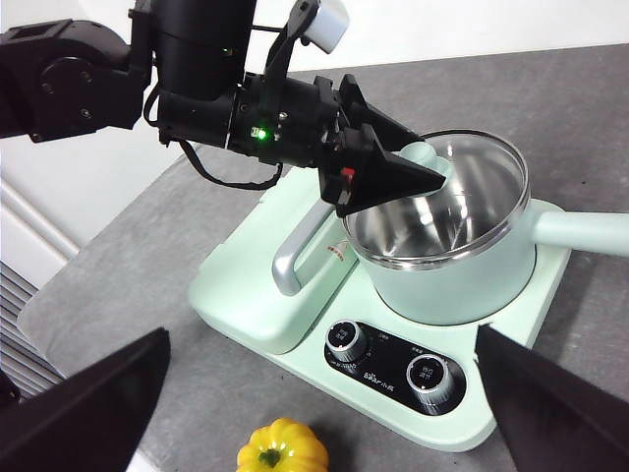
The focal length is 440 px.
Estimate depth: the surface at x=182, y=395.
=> ~52.6 cm.
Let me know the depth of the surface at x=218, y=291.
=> ~48.9 cm.
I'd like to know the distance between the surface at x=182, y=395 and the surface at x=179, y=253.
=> ~27.0 cm.
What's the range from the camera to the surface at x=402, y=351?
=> ~38.5 cm.
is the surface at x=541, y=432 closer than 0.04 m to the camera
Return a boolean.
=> False
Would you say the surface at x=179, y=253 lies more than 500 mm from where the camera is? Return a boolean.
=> True
